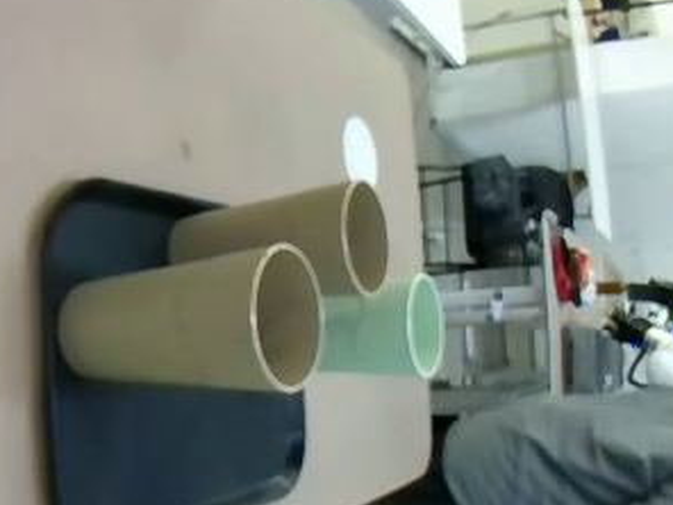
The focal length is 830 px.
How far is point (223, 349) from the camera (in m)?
0.459
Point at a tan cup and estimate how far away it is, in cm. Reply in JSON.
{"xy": [228, 321], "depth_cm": 45.4}
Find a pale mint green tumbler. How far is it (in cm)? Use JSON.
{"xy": [389, 328], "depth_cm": 65.1}
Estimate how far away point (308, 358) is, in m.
0.504
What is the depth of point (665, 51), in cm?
341.6
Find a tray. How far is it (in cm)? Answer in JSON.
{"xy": [153, 462], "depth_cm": 61.2}
